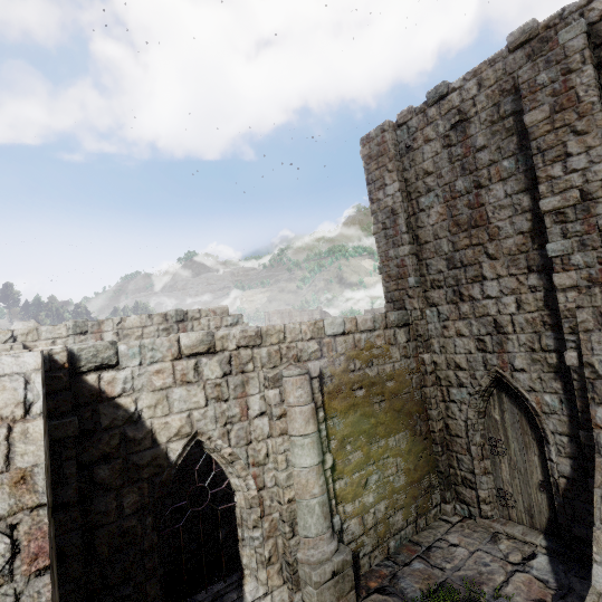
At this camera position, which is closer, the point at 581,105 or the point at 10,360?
the point at 10,360

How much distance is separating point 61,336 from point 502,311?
1102cm

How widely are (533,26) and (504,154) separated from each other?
9.00 ft

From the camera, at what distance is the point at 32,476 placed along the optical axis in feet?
11.4

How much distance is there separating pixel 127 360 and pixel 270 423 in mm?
3059

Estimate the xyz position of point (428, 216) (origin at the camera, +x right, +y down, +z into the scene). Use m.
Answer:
(3.79, -2.53, 10.40)

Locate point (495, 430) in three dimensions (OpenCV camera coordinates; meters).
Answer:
(5.28, 3.51, 9.54)

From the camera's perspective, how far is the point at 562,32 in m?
7.01

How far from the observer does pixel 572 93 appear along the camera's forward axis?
6.96 m

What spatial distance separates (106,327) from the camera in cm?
974

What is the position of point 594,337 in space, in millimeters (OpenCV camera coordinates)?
(5891, 738, 6917)

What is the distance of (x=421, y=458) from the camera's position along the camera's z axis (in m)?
10.1

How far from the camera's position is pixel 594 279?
690 centimetres

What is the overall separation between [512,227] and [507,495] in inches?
278

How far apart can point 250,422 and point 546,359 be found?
6.87 m

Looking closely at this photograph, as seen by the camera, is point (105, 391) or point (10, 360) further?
point (105, 391)

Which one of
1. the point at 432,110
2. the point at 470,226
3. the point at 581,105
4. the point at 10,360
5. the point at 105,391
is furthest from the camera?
the point at 432,110

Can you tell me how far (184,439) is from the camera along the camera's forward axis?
261 inches

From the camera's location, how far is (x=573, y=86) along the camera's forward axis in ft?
22.8

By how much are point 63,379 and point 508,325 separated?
30.7ft

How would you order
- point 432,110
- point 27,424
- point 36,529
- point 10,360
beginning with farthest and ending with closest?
point 432,110, point 10,360, point 27,424, point 36,529

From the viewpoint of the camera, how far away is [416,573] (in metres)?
8.22

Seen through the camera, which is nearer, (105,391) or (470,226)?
(105,391)
